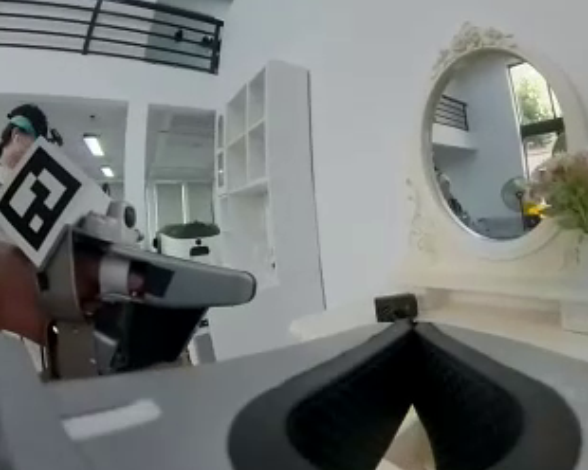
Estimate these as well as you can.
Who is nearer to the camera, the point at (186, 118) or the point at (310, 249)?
The closer one is the point at (310, 249).
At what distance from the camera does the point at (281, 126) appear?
Around 1.4 meters.
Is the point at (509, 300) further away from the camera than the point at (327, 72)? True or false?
false
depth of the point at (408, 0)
Around 0.8 meters.
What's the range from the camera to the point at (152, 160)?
It's roughly 5.0 meters from the lens.
